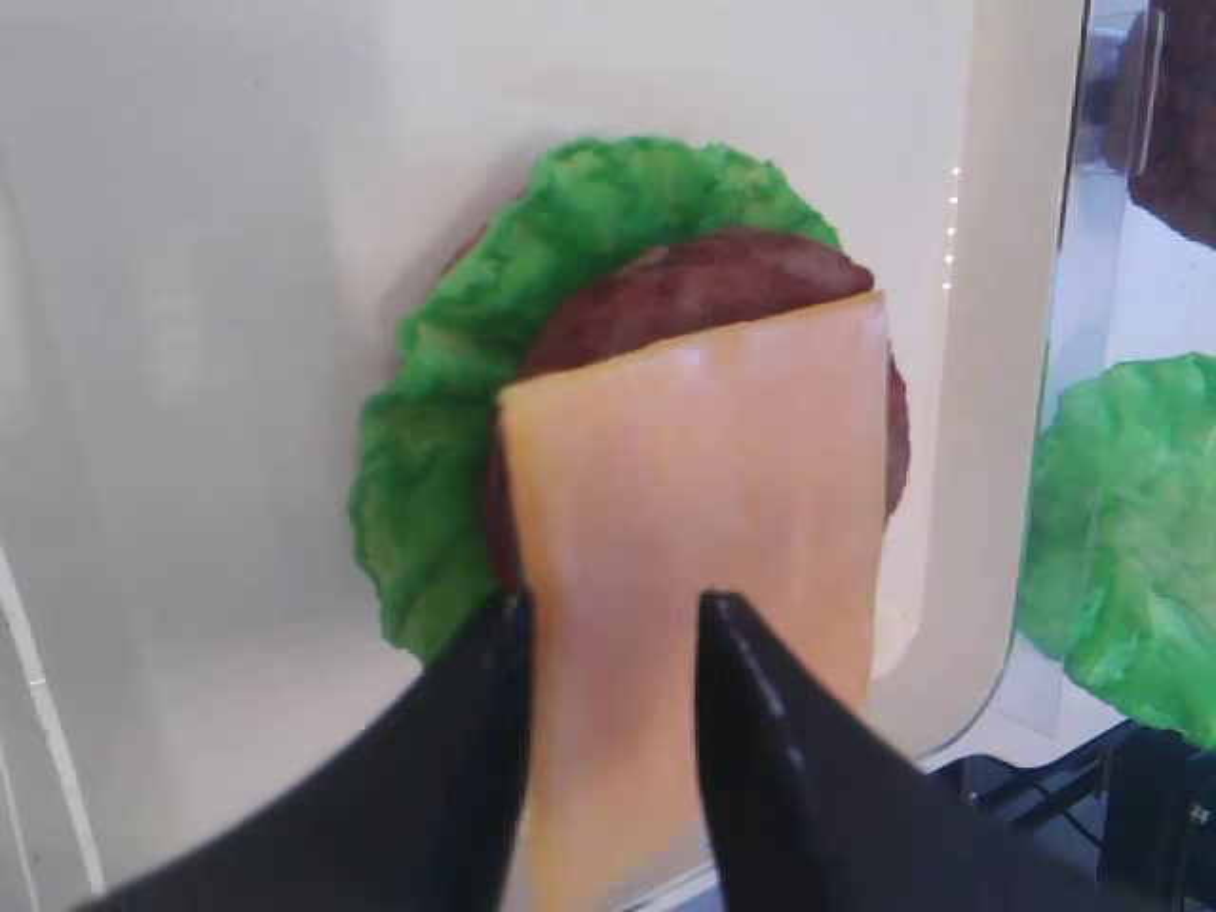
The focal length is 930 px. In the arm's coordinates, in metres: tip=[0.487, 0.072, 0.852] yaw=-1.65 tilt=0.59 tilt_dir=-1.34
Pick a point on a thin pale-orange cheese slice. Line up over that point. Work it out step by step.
Thin pale-orange cheese slice: at (715, 456)
Spot straight below the gripper: (592, 612)
Gap right in the image ≈ 0.024 m
Gap up in the image ≈ 0.017 m
Image right, in the arm's axes = (cos(yaw), sin(yaw)) = (cos(-1.65), sin(-1.65)) = (-0.079, -0.997)
Image up, in the arm's axes = (-sin(yaw), cos(yaw)) = (0.997, -0.079)
Move = gap right · image right + gap up · image up = 0.024 · (-0.079, -0.997) + 0.017 · (0.997, -0.079) = (0.015, -0.025) m
Goal = tip + move = (0.487, 0.072) + (0.015, -0.025) = (0.502, 0.047) m
Length of the move = √(0.015² + (-0.025)²) = 0.029 m
Already lined up (within 0.02 m)? 0.029 ≥ 0.02, so no
